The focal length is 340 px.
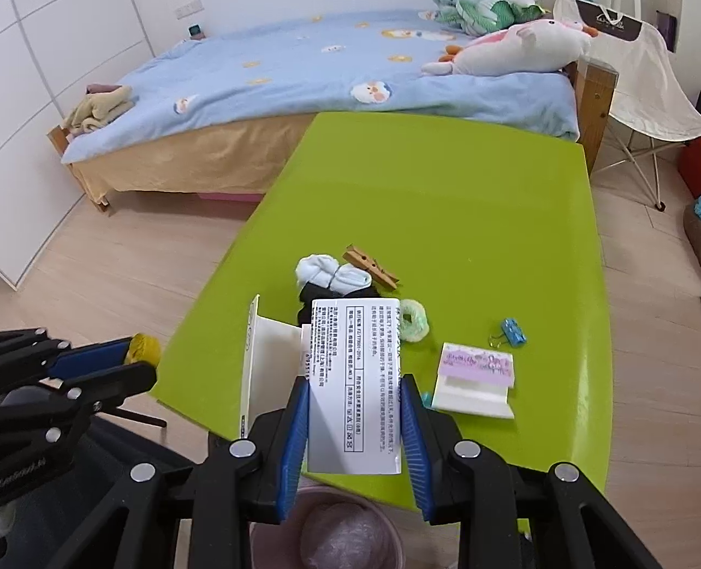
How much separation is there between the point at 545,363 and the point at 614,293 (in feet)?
2.205

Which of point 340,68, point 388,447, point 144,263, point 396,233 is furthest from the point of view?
point 144,263

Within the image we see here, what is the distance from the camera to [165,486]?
6.4 cm

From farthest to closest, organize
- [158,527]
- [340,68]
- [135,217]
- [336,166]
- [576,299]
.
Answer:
[135,217] → [340,68] → [336,166] → [576,299] → [158,527]

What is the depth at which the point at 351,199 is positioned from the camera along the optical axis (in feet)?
1.407

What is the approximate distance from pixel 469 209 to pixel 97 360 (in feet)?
1.314

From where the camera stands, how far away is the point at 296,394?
105mm

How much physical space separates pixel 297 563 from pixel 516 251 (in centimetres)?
58.6

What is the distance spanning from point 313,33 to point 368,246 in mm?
1316

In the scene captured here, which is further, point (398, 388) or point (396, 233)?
point (396, 233)

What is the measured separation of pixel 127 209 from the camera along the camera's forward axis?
51.46 inches

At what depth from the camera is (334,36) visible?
3.450 feet

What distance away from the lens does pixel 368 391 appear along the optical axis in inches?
4.37

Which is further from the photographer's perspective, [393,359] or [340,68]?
[340,68]

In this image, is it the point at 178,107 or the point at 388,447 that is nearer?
the point at 388,447

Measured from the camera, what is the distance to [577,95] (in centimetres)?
42.8

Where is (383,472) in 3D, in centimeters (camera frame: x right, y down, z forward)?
(1.1, 6.4, 10.1)

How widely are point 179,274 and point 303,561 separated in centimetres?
87.4

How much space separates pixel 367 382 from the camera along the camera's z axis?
0.112m

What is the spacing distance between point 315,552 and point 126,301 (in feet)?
3.127

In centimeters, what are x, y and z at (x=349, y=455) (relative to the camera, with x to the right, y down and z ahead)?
(-0.1, 5.8, 10.4)

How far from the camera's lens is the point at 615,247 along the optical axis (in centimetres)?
77.1

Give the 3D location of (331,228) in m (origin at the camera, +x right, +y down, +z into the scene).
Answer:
(-0.023, -0.067, 0.402)
